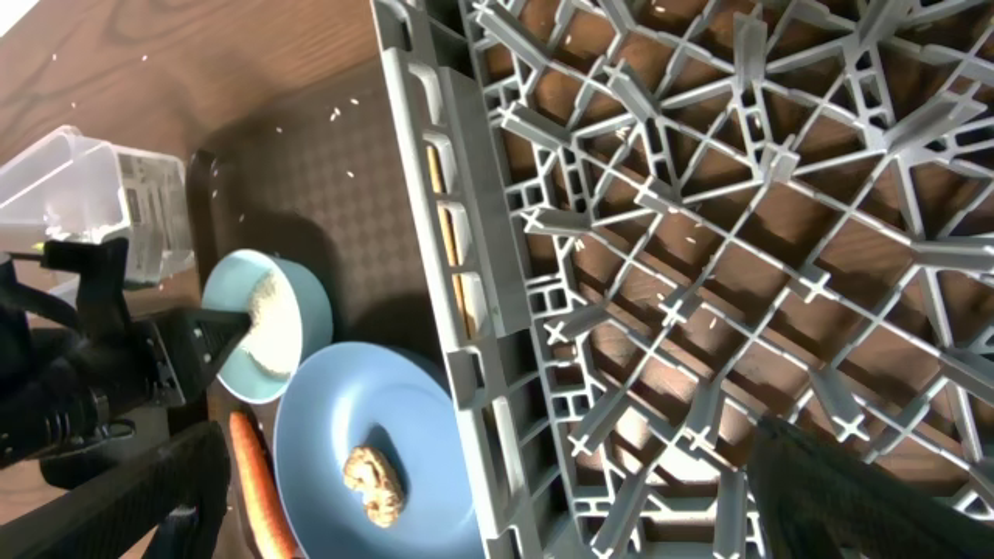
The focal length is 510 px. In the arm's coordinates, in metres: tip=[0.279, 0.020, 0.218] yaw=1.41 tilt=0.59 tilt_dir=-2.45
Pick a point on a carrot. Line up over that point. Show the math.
Carrot: pixel (267, 520)
Where the gripper would land: (662, 322)
Error right in the image ≈ -0.325 m
Error up in the image ≈ -0.198 m
Image right, in the arm's axes = (cos(yaw), sin(yaw)) = (cos(1.41), sin(1.41)) = (0.160, 0.987)
Image up, in the arm's axes = (-sin(yaw), cos(yaw)) = (-0.987, 0.160)
Move = error right × image right + error up × image up = -0.325 × (0.160, 0.987) + (-0.198) × (-0.987, 0.160) = (0.143, -0.352) m
New position = tip + move = (0.279, 0.020) + (0.143, -0.352) = (0.422, -0.332) m
Length of the move = √(0.143² + (-0.352)²) = 0.380 m
Already lined up (within 0.02 m)? 0.380 ≥ 0.02, so no
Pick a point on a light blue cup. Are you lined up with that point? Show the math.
Light blue cup: pixel (246, 264)
Where the gripper would land: (662, 322)
Error right in the image ≈ -0.336 m
Error up in the image ≈ 0.027 m
Image right, in the arm's axes = (cos(yaw), sin(yaw)) = (cos(1.41), sin(1.41)) = (0.160, 0.987)
Image up, in the arm's axes = (-sin(yaw), cos(yaw)) = (-0.987, 0.160)
Move = error right × image right + error up × image up = -0.336 × (0.160, 0.987) + 0.027 × (-0.987, 0.160) = (-0.080, -0.327) m
New position = tip + move = (0.279, 0.020) + (-0.080, -0.327) = (0.199, -0.307) m
Length of the move = √((-0.080)² + (-0.327)²) = 0.337 m
Lined up (within 0.02 m)? 0.337 ≥ 0.02, so no
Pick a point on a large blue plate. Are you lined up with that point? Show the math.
Large blue plate: pixel (364, 398)
Where the gripper would land: (662, 322)
Error right in the image ≈ -0.222 m
Error up in the image ≈ -0.075 m
Image right, in the arm's axes = (cos(yaw), sin(yaw)) = (cos(1.41), sin(1.41)) = (0.160, 0.987)
Image up, in the arm's axes = (-sin(yaw), cos(yaw)) = (-0.987, 0.160)
Move = error right × image right + error up × image up = -0.222 × (0.160, 0.987) + (-0.075) × (-0.987, 0.160) = (0.039, -0.231) m
New position = tip + move = (0.279, 0.020) + (0.039, -0.231) = (0.318, -0.211) m
Length of the move = √(0.039² + (-0.231)²) = 0.234 m
Lined up (within 0.02 m)? 0.234 ≥ 0.02, so no
